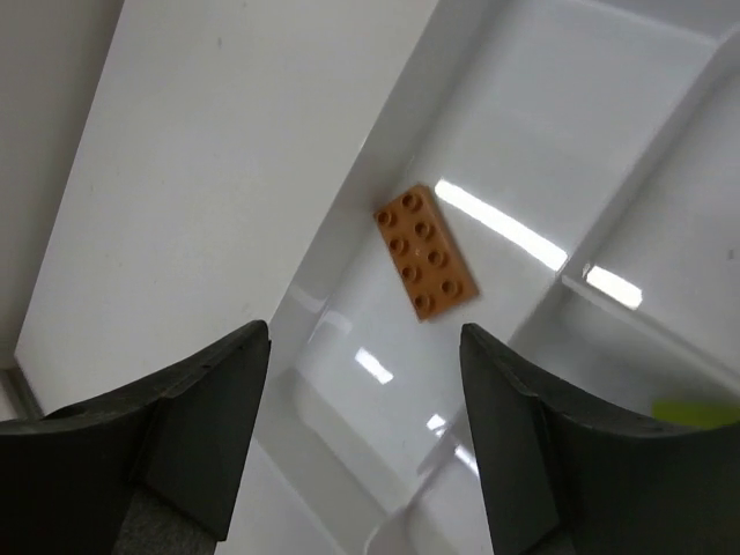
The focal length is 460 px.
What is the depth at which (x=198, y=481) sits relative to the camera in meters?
0.094

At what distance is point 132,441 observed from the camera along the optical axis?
69 mm

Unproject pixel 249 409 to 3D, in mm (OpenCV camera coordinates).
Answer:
(-37, 38, 128)

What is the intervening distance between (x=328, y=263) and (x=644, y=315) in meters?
0.149

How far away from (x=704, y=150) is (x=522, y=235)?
74mm

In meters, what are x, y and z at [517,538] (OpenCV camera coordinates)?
(0.026, 0.050, 0.086)

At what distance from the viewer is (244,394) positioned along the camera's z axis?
123 millimetres

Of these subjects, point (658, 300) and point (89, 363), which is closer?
point (658, 300)

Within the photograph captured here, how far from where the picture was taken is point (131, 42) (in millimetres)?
393

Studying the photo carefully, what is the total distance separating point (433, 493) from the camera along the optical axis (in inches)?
8.87

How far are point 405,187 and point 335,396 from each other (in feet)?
0.407

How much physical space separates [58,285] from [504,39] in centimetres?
47.7

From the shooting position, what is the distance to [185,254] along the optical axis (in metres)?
0.343

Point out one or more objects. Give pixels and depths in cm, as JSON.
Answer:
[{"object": "orange brick", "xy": [426, 252], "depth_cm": 22.3}]

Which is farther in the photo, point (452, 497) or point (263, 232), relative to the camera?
point (263, 232)

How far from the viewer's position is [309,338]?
10.78 inches

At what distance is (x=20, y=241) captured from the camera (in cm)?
47.4

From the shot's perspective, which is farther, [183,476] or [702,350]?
[702,350]
